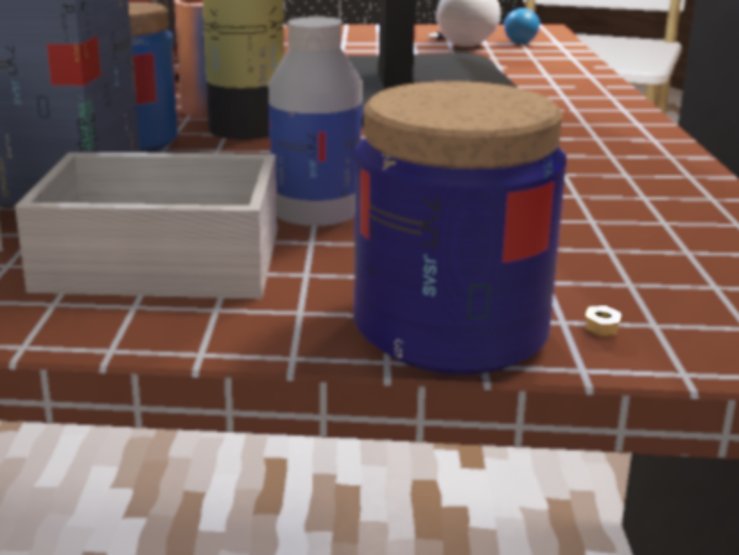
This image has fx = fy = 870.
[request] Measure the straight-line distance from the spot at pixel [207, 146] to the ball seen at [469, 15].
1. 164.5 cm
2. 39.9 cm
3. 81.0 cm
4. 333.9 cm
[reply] 2. 39.9 cm
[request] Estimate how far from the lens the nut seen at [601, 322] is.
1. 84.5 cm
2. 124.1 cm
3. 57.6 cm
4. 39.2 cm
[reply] 4. 39.2 cm
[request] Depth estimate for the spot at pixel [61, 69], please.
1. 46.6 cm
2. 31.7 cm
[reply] 1. 46.6 cm
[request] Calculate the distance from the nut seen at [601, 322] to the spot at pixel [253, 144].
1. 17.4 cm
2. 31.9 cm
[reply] 2. 31.9 cm
